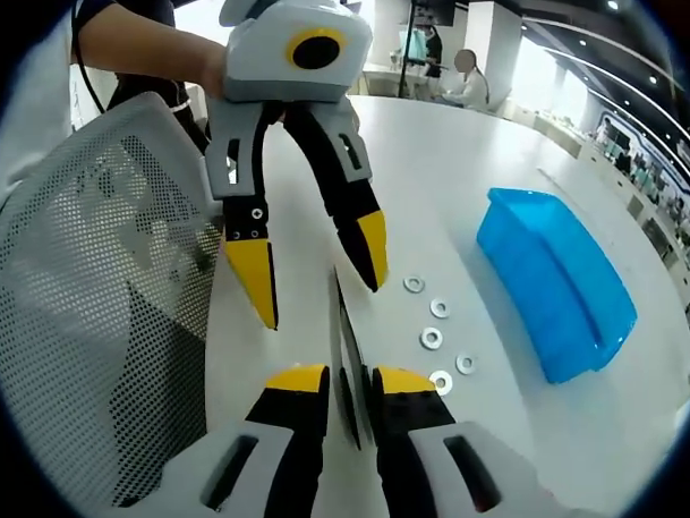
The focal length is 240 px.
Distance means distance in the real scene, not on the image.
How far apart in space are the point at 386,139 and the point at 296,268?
0.956ft

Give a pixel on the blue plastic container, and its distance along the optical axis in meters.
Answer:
[558, 282], 0.111 meters

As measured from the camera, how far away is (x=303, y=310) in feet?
0.500

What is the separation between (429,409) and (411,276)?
112 millimetres

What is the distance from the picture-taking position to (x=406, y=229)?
20.8 centimetres

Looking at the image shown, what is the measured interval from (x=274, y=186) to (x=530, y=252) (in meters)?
0.253

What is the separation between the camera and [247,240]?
107 millimetres

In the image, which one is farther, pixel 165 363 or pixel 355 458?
pixel 165 363

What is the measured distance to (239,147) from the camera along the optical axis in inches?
4.17

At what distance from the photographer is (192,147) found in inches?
7.60

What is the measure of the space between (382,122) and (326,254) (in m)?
0.370

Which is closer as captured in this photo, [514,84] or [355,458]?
[355,458]

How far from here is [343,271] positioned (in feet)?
0.572

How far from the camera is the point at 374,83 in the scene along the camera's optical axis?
1905mm

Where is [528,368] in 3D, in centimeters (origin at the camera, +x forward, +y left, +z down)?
(11.9, -13.0, 7.9)

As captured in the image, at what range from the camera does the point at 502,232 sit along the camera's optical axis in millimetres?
164

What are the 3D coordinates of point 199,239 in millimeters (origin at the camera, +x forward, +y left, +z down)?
(200, 139, -18)
